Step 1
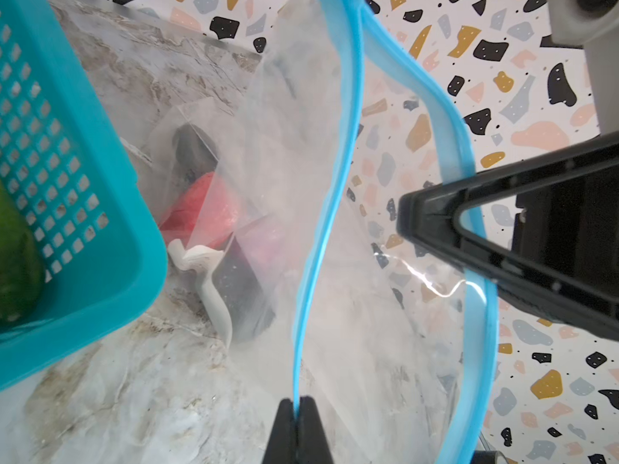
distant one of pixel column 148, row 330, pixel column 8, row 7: pixel column 148, row 330
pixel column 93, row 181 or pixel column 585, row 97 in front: pixel column 93, row 181
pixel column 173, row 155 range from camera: 309mm
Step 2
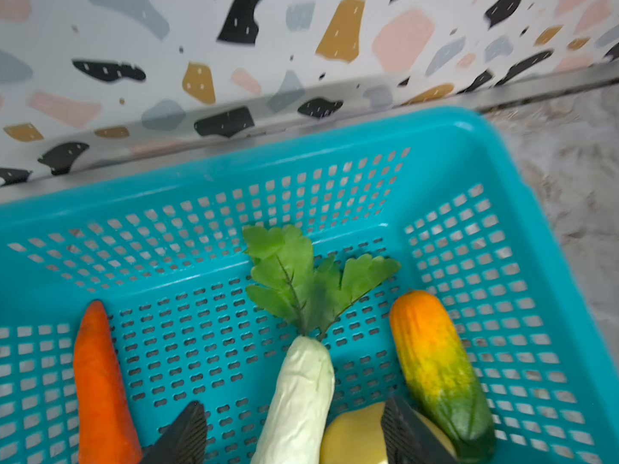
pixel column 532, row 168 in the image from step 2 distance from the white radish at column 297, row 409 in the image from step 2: 327mm
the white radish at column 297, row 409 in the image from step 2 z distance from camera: 178mm
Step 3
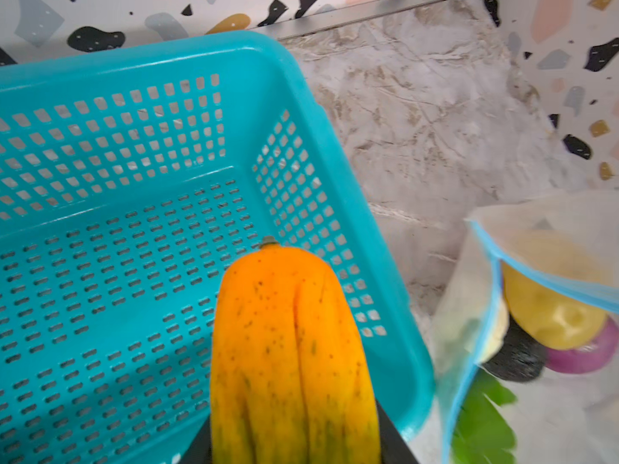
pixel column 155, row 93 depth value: 197mm
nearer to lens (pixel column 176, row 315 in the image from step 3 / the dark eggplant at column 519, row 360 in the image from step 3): pixel column 176, row 315 in the image from step 3
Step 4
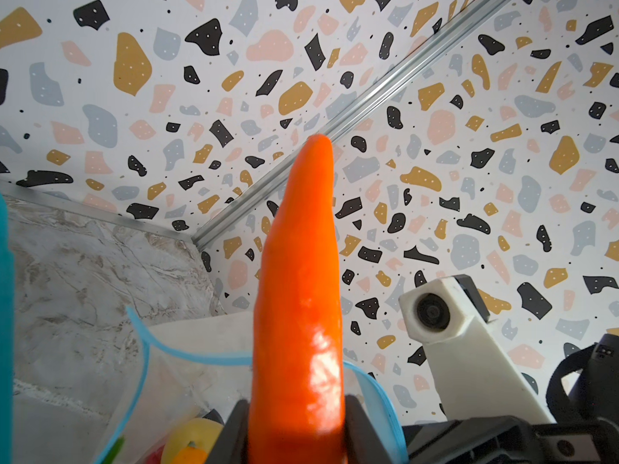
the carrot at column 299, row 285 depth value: 74mm
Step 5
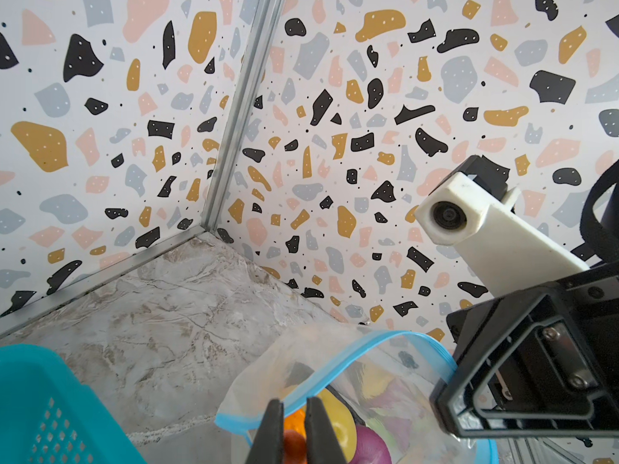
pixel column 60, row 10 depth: 264mm
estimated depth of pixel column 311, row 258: 642mm
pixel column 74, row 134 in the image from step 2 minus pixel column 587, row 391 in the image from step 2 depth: 84mm
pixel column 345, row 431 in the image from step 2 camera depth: 187mm
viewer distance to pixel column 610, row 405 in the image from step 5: 131mm
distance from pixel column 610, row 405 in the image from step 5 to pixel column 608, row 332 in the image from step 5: 31mm
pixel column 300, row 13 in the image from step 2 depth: 222mm
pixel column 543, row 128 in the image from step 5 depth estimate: 482mm
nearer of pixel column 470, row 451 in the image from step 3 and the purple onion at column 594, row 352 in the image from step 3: pixel column 470, row 451 in the image from step 3
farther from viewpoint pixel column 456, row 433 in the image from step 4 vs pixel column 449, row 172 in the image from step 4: pixel column 449, row 172 in the image from step 4
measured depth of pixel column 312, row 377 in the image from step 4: 70mm
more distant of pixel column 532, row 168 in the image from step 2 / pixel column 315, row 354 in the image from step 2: pixel column 532, row 168 in the image from step 2
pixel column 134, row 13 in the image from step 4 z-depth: 292mm
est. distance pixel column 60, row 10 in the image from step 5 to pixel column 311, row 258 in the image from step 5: 506mm
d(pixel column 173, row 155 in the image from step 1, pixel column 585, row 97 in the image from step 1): 578mm
